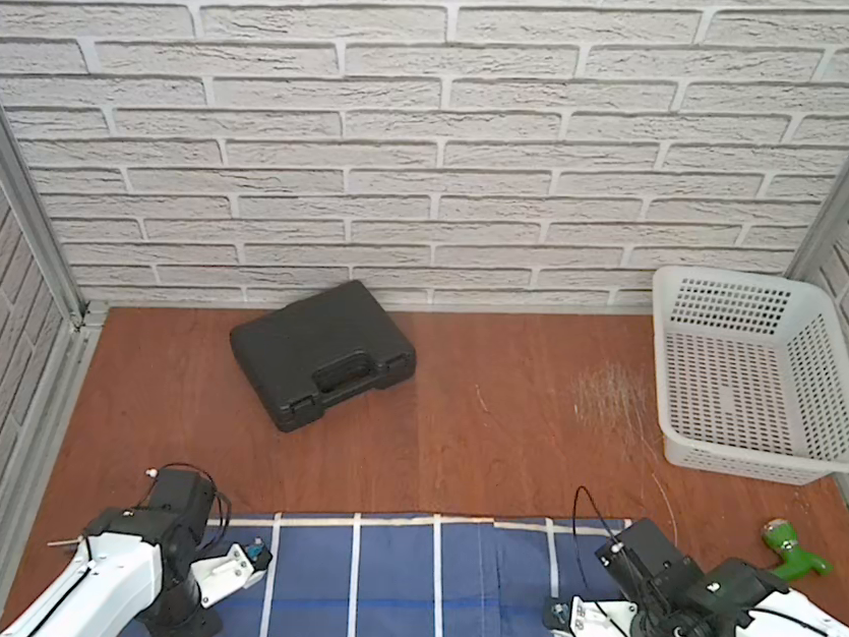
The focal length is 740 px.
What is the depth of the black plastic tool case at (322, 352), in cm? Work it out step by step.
Opposite edges: (249, 385), (395, 319)
Actual size ≈ 24.8 cm
Size in the image = √((395 − 249)² + (385 − 319)²) = 160 px
Depth = focal length × actual size / size in the image = 740 × 24.8 / 160 = 114.7 cm
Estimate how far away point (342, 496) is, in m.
1.015
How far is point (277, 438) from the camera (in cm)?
107.5
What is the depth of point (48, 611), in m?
0.510
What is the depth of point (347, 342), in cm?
113.6
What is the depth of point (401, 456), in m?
1.058
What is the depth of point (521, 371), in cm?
115.3
